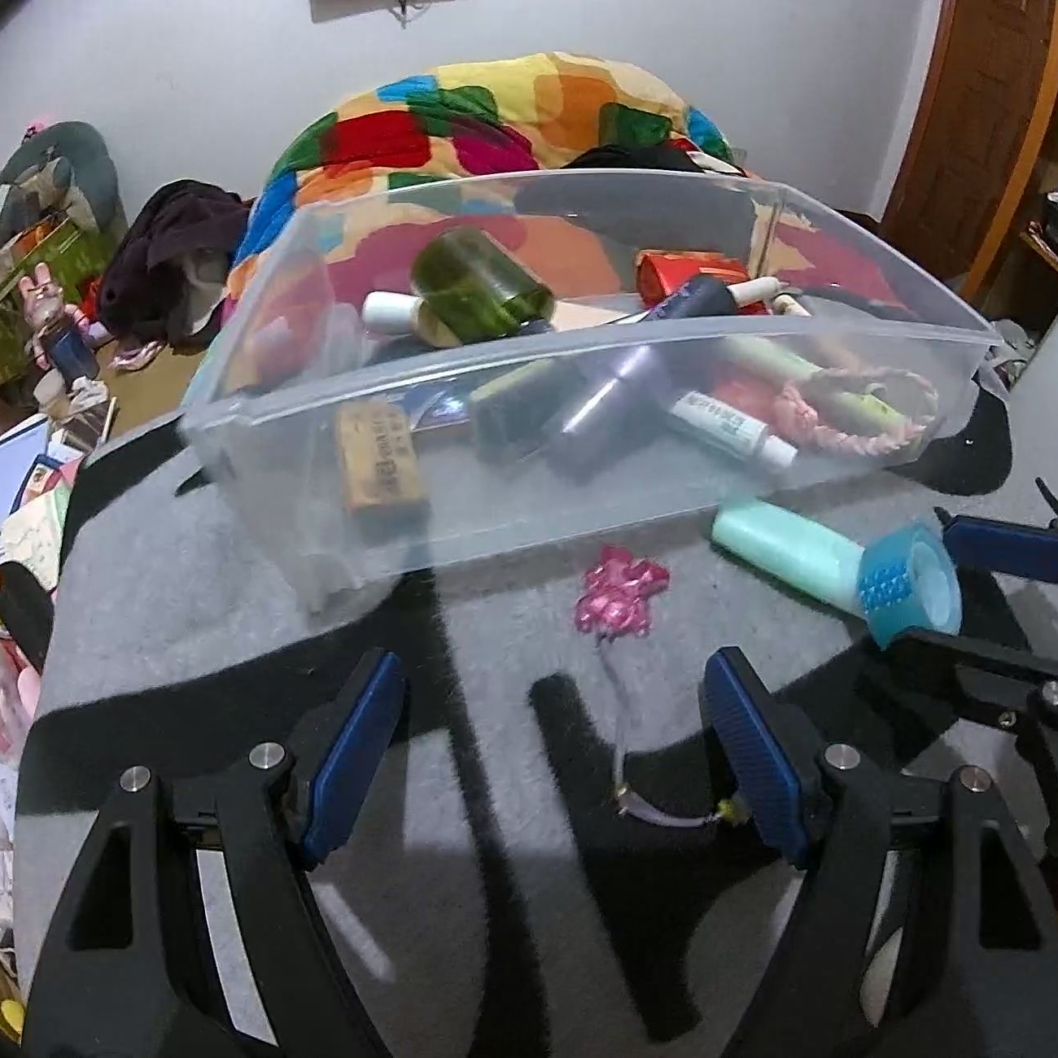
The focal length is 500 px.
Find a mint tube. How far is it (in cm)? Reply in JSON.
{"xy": [784, 550], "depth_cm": 13.8}
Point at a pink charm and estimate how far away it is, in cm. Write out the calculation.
Pixel: (621, 595)
Opposite edges: (582, 581), (649, 609)
Span in the image = √((649 − 582)² + (609 − 581)²) = 73 px
Physical span ≈ 2.1 cm
Distance = focal length × physical span / span in the image = 500 × 2.1 / 73 = 14.4 cm
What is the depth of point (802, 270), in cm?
22.6
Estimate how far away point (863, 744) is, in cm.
11.2
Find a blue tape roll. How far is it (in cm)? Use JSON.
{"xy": [914, 591], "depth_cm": 11.0}
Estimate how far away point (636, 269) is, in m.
0.234
